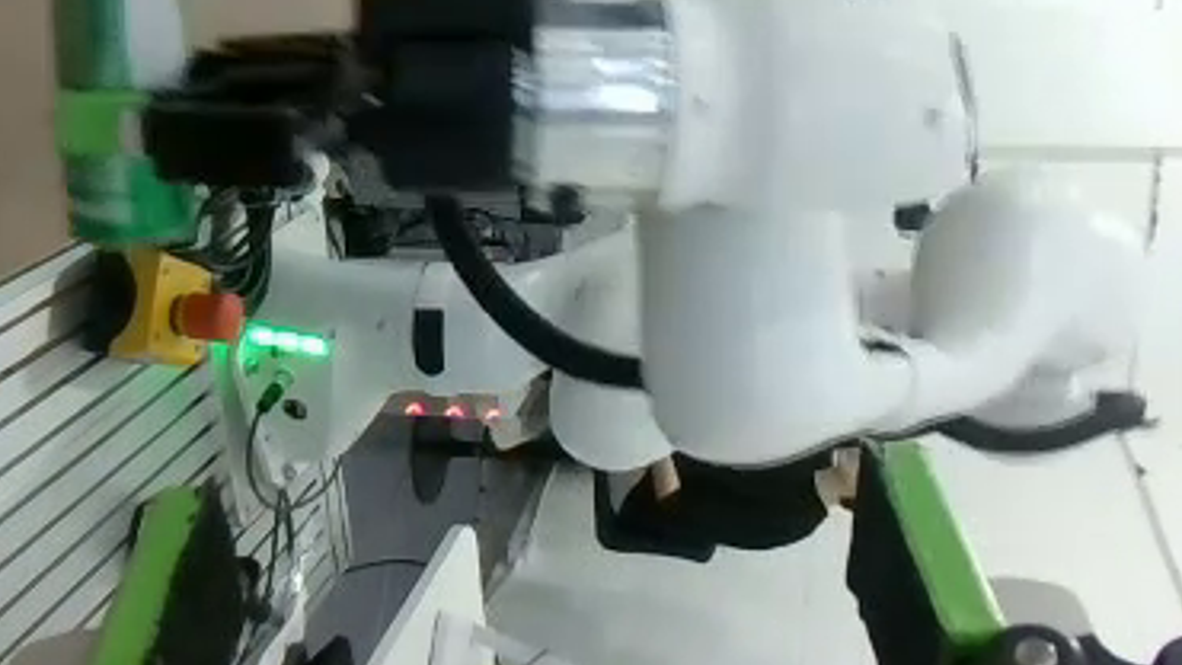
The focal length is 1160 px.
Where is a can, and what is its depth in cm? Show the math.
Position in the image: (113, 65)
Opposite edges: (54, 77), (182, 69)
Size in pixels = √((182 - 54)² + (77 - 69)²) = 128 px
Actual size ≈ 4.8 cm
Distance = focal length × actual size / size in pixels = 1160 × 4.8 / 128 = 43.5 cm
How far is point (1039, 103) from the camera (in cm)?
405.3
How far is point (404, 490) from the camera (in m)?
3.40
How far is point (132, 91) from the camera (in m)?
0.40
